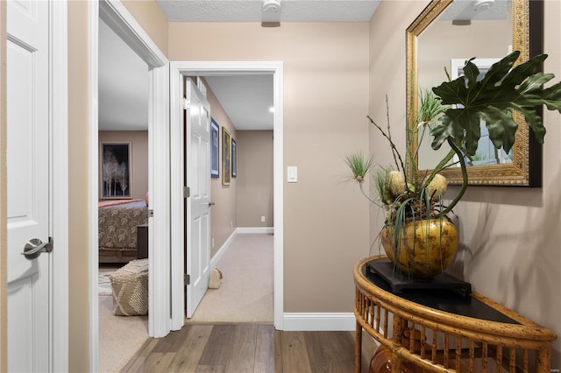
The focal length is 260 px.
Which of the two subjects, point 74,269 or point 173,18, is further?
point 173,18

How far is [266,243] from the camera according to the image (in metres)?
4.98

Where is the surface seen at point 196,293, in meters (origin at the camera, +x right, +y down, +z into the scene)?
(-0.75, 0.97, 2.35)

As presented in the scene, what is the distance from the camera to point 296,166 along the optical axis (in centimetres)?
207

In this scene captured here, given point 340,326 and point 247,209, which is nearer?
point 340,326

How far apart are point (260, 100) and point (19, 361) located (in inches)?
147

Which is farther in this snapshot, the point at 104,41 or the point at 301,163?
the point at 104,41

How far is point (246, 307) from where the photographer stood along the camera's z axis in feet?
7.86

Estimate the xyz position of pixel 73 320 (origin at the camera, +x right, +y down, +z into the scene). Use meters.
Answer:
(-0.87, 0.57, 1.10)

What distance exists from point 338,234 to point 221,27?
1.88 metres

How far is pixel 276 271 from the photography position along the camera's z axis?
6.82 ft

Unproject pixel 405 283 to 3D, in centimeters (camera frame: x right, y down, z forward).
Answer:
(44, 34, 92)

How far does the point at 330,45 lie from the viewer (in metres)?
2.06

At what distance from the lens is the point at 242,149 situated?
605cm

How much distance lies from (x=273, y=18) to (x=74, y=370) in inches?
95.1

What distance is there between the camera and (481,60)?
958 millimetres

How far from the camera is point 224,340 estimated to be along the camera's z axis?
6.25 feet

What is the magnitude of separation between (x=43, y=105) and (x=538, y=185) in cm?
169

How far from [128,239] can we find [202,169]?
6.14 feet

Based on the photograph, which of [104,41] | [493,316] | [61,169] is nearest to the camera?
[493,316]

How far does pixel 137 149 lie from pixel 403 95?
253 inches

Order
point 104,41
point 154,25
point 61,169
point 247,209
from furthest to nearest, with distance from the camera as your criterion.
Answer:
point 247,209 → point 104,41 → point 154,25 → point 61,169

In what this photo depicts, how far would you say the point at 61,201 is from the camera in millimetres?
1031
